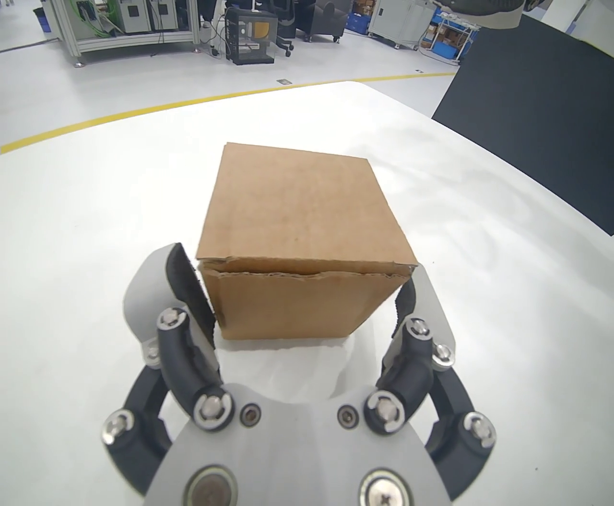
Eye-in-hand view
Query: From the camera's point of view, is the point at (279,201) or the point at (338,17) farther away?
A) the point at (279,201) B) the point at (338,17)
Result: B
Query: Need depth of the brown carton at (298,215) from the camera.
A) 0.10 metres B) 0.20 metres
Result: A
Query: checking depth order, the point at (483,191) or the point at (74,455) nearer the camera?
A) the point at (74,455) B) the point at (483,191)
Result: A
Query: Can you see whether the point at (403,63) or the point at (278,225) is farther from the camera?
A) the point at (403,63) B) the point at (278,225)
Result: A
Query: Need depth of the point at (546,205) from the camera.
A) 0.31 metres B) 0.48 metres
Result: A
